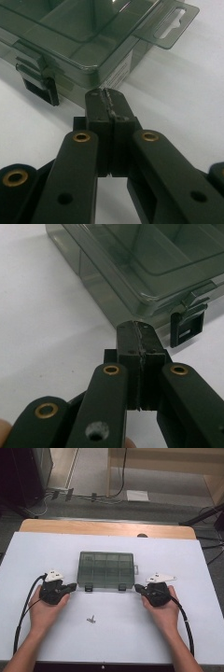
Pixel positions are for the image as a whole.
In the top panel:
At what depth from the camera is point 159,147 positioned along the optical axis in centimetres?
7.0

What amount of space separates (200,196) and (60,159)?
0.039 meters

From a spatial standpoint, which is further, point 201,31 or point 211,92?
point 201,31

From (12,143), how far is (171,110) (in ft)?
0.337

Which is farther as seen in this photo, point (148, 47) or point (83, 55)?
point (148, 47)

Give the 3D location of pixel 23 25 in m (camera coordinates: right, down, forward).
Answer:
(-0.049, -0.048, 0.108)

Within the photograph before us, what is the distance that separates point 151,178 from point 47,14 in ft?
0.350

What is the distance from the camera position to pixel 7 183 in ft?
0.172

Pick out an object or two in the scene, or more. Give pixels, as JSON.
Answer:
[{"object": "box", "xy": [76, 33]}]

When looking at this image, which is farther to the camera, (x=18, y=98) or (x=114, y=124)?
(x=18, y=98)

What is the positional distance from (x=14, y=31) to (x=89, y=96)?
5.7 cm

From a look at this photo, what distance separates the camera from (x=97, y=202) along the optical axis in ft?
0.345

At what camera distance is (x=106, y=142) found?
0.262ft

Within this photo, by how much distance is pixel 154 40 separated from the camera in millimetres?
117

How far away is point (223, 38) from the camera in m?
0.170

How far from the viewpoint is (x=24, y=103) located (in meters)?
0.135

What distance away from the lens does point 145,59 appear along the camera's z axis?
0.518ft

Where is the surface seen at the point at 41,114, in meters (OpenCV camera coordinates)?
(-0.047, 0.002, 0.131)
